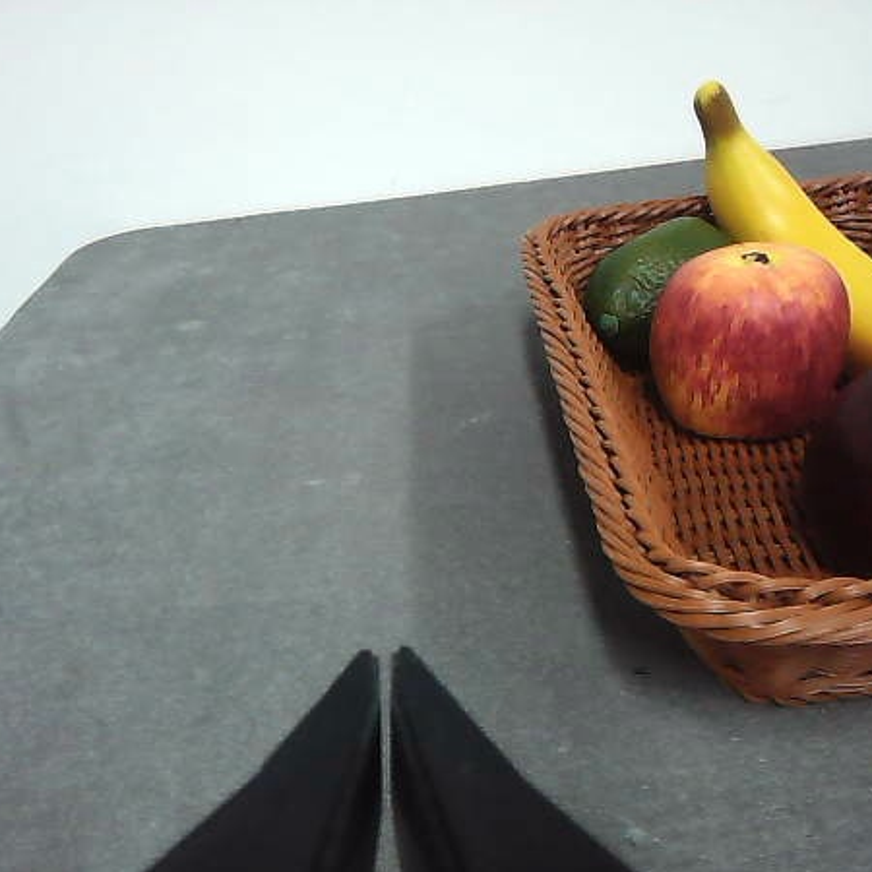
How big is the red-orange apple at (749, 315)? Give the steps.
True span ≈ 7.2 cm
Edges: (749, 243), (749, 436)
Span in pixels = 436 − 243 = 193 px
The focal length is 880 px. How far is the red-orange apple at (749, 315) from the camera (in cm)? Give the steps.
Distance = focal length × true span ÷ span in pixels = 880 × 7.2 ÷ 193 = 32.8 cm
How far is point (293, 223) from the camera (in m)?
0.699
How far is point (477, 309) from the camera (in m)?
0.505
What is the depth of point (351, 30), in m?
0.647
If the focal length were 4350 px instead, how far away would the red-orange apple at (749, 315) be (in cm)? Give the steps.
Distance = focal length × true span ÷ span in pixels = 4350 × 7.2 ÷ 193 = 162.3 cm
